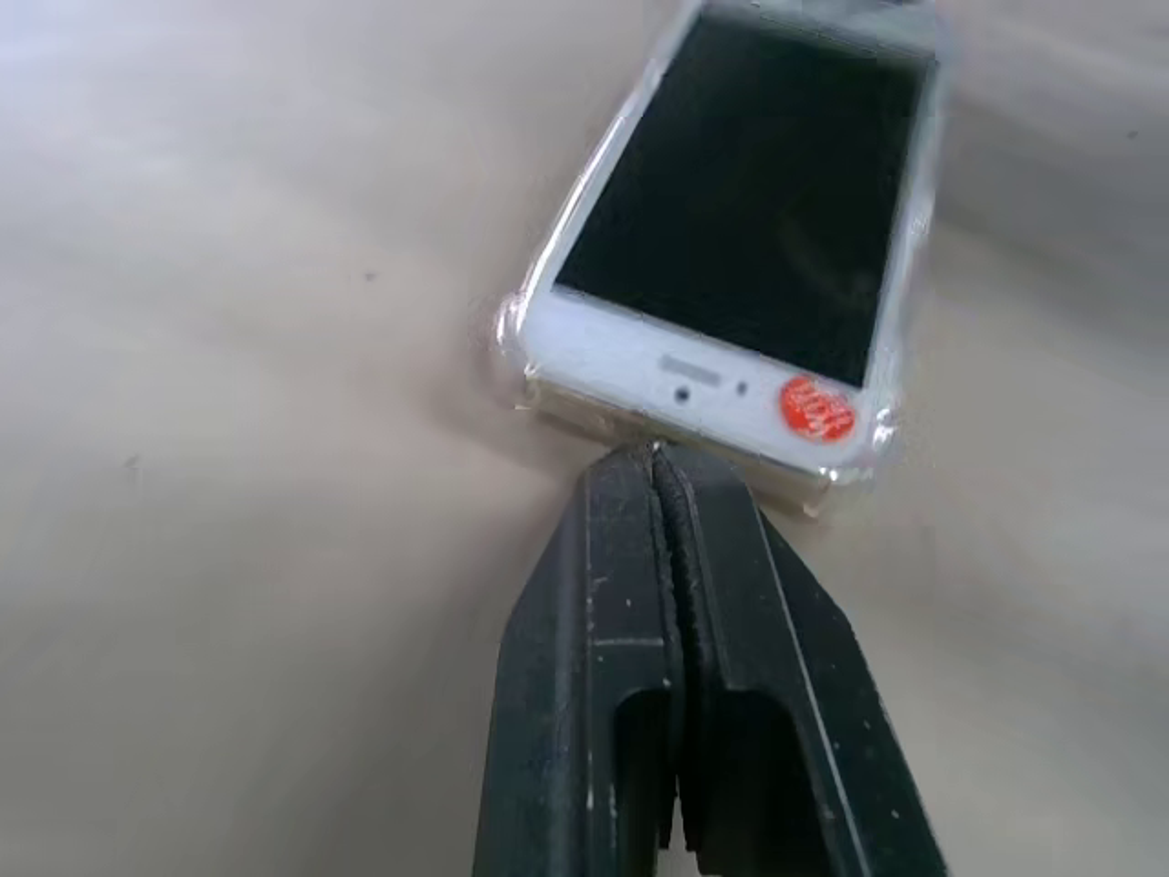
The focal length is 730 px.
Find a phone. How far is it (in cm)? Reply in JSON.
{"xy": [713, 293], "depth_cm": 12.5}
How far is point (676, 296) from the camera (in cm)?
12.3
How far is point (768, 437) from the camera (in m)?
0.11
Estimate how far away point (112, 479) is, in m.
0.10
